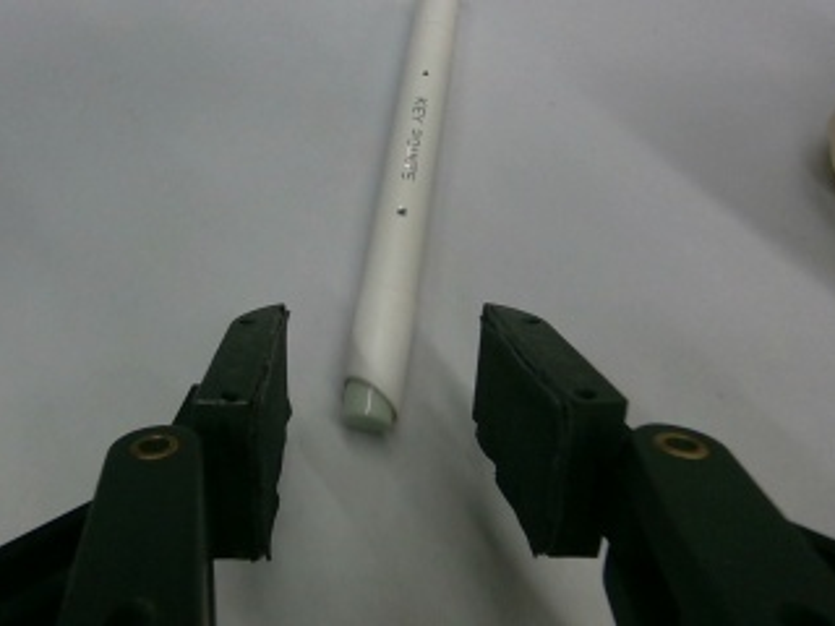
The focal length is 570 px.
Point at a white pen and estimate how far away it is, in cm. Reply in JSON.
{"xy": [371, 384], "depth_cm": 11.2}
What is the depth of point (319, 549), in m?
0.10
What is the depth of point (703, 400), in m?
0.12
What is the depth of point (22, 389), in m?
0.12
